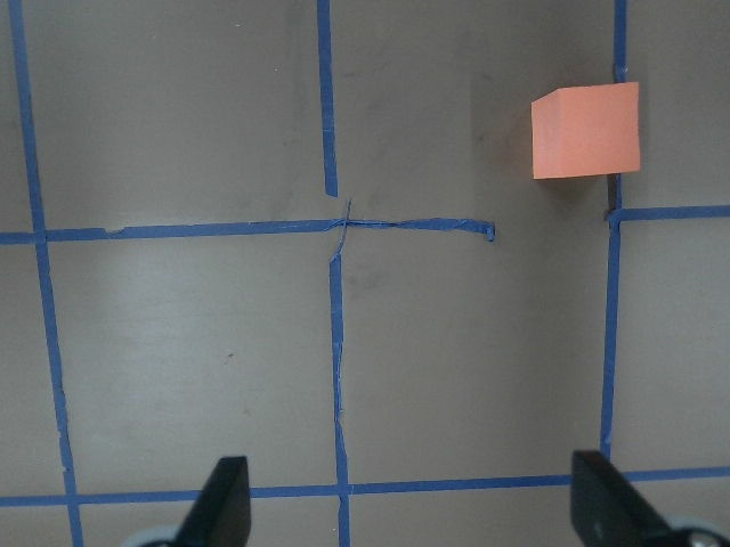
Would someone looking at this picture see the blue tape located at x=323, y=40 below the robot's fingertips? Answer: no
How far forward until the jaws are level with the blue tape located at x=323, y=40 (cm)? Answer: 28.1cm
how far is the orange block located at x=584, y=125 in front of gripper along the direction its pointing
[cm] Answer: 23.3cm
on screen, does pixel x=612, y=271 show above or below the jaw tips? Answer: above
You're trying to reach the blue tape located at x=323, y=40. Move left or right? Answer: left
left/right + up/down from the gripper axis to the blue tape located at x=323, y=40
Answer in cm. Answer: 4.9cm to the left, then 21.6cm up
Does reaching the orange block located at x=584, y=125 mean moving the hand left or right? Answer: right
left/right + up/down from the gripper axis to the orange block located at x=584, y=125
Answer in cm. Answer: 14.0cm to the right, then 14.1cm up
